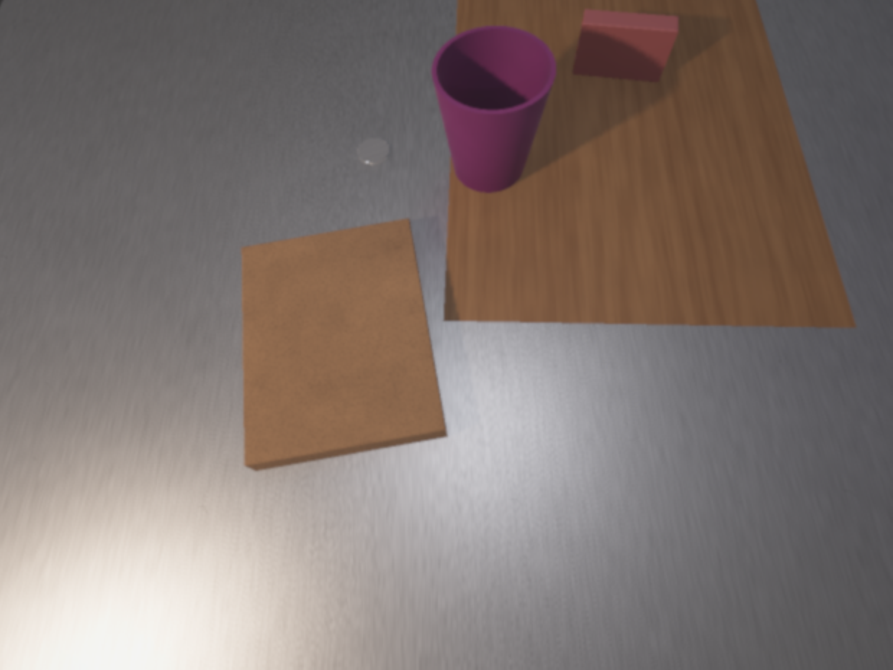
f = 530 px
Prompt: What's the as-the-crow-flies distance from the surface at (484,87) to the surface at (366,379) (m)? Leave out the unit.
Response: 0.219

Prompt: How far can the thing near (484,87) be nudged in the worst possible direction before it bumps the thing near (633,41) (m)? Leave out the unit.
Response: 0.081

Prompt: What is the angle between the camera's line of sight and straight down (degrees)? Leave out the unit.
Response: 23

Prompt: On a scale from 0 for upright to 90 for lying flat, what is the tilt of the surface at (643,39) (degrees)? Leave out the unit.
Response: 0

